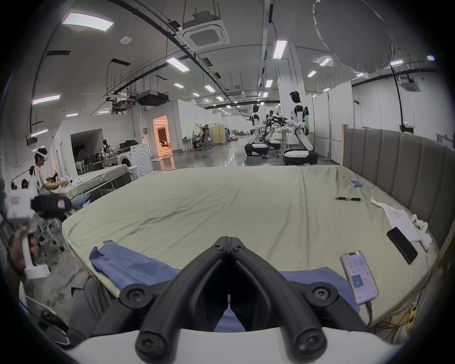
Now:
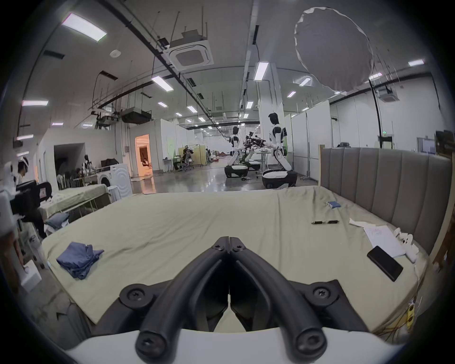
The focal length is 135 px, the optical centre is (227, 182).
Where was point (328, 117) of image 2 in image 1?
[350, 99]
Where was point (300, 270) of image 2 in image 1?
[326, 240]
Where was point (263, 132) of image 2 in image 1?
[284, 111]
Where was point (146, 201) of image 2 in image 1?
[166, 177]
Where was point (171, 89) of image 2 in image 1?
[187, 69]
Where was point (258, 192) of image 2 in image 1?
[282, 167]
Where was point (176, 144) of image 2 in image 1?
[195, 124]
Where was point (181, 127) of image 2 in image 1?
[199, 107]
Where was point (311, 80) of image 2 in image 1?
[331, 60]
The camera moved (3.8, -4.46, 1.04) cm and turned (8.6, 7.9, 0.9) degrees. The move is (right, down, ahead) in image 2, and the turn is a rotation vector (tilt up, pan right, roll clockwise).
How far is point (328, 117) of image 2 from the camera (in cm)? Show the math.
Match in image 1: (350, 99)
Lens distortion: too large to triangulate
Estimated depth ≈ 193.8 cm
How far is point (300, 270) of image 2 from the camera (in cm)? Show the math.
Match in image 1: (326, 240)
Lens distortion: too large to triangulate
Estimated depth ≈ 29.4 cm
